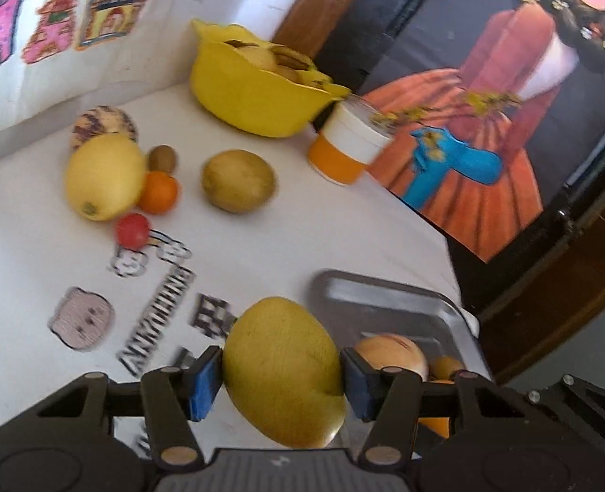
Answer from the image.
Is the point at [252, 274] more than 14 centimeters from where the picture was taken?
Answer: Yes
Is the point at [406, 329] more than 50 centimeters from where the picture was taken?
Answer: No
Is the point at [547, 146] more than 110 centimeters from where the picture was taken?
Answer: No
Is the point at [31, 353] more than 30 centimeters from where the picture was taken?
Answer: No
